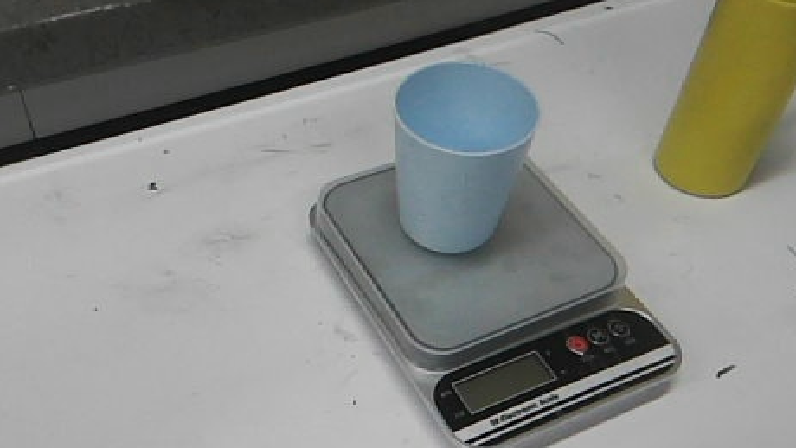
The length of the cup is about 10.1 cm.
From the image, the width of the cup is estimated at 6.5 cm.
Judging by eye, the cup is 47.4 cm from the camera.
